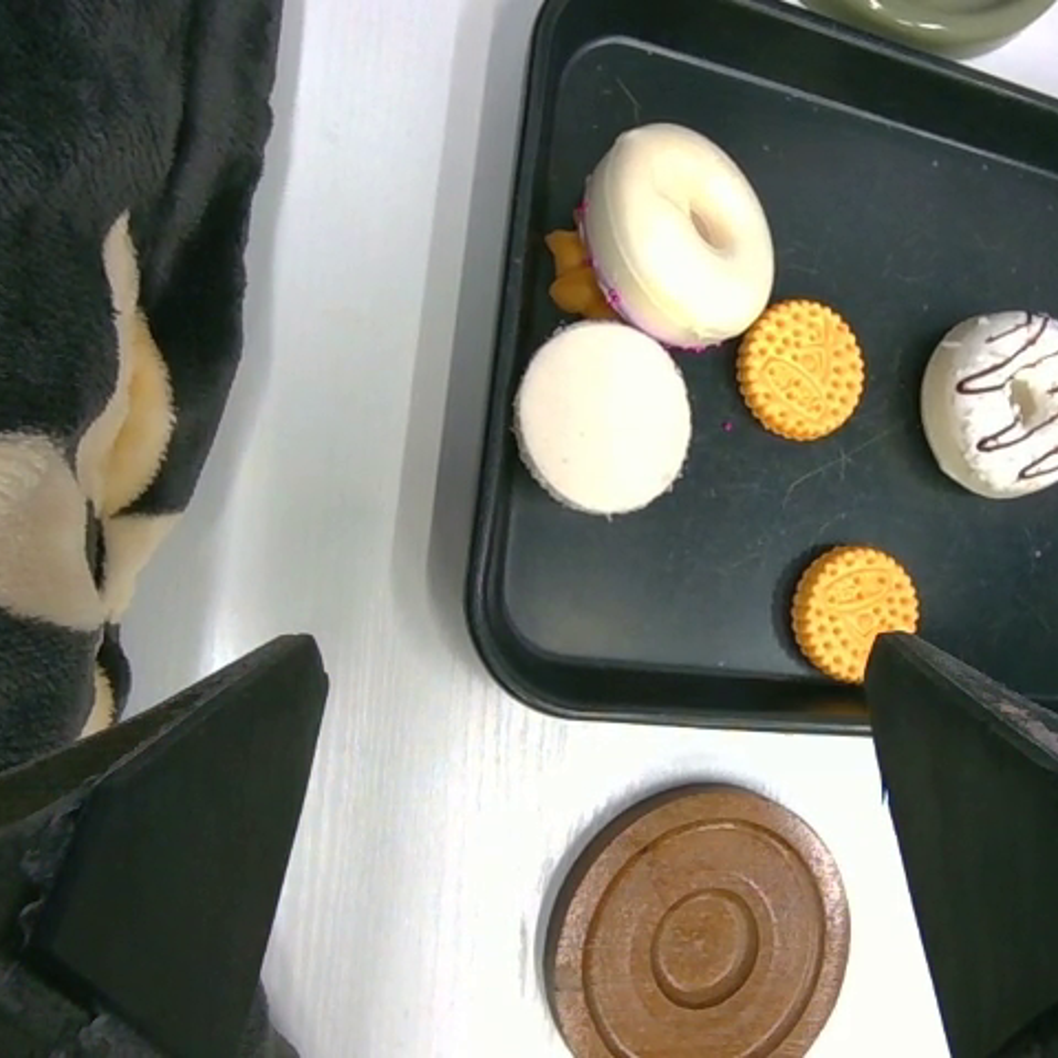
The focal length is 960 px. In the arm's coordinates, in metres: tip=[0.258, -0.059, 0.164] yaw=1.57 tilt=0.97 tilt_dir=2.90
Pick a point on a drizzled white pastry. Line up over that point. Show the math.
Drizzled white pastry: at (1008, 384)
Spot straight below the gripper: (436, 614)
Error right in the picture ≈ 0.199 m
Error up in the picture ≈ 0.079 m
Picture right, in the arm's axes = (cos(yaw), sin(yaw)) = (cos(1.57), sin(1.57)) = (0.001, 1.000)
Picture up, in the arm's axes = (-sin(yaw), cos(yaw)) = (-1.000, 0.001)
Move = error right * picture right + error up * picture up = 0.199 * (0.001, 1.000) + 0.079 * (-1.000, 0.001) = (-0.079, 0.199) m
New position = tip + move = (0.258, -0.059) + (-0.079, 0.199) = (0.179, 0.140) m
Length of the move = sqrt((-0.079)^2 + 0.199^2) = 0.214 m
Lined up before moving (within 0.02 m)? 0.214 >= 0.02, so no
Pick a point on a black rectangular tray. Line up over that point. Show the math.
Black rectangular tray: at (964, 199)
Spot straight below the gripper: (436, 614)
Error right in the picture ≈ 0.204 m
Error up in the picture ≈ 0.157 m
Picture right, in the arm's axes = (cos(yaw), sin(yaw)) = (cos(1.57), sin(1.57)) = (0.001, 1.000)
Picture up, in the arm's axes = (-sin(yaw), cos(yaw)) = (-1.000, 0.001)
Move = error right * picture right + error up * picture up = 0.204 * (0.001, 1.000) + 0.157 * (-1.000, 0.001) = (-0.157, 0.204) m
New position = tip + move = (0.258, -0.059) + (-0.157, 0.204) = (0.101, 0.145) m
Length of the move = sqrt((-0.157)^2 + 0.204^2) = 0.257 m
Lined up before moving (within 0.02 m)? 0.257 >= 0.02, so no
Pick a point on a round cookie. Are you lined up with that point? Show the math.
Round cookie: at (801, 358)
Spot straight below the gripper: (436, 614)
Error right in the picture ≈ 0.124 m
Error up in the picture ≈ 0.086 m
Picture right, in the arm's axes = (cos(yaw), sin(yaw)) = (cos(1.57), sin(1.57)) = (0.001, 1.000)
Picture up, in the arm's axes = (-sin(yaw), cos(yaw)) = (-1.000, 0.001)
Move = error right * picture right + error up * picture up = 0.124 * (0.001, 1.000) + 0.086 * (-1.000, 0.001) = (-0.086, 0.124) m
New position = tip + move = (0.258, -0.059) + (-0.086, 0.124) = (0.172, 0.065) m
Length of the move = sqrt((-0.086)^2 + 0.124^2) = 0.151 m
Lined up (within 0.02 m)? 0.151 >= 0.02, so no
